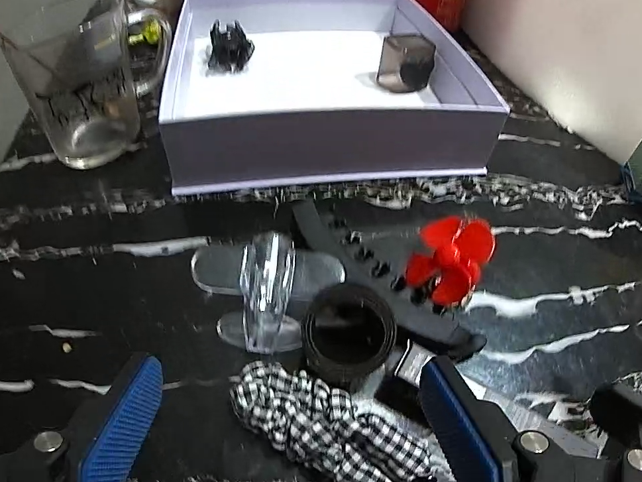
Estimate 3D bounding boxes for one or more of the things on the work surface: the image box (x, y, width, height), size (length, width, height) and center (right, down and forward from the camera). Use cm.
black tape roll: [301, 282, 95, 104], [3.9, 3.7, 4.2], [1.1, 4.6, 18.1] cm

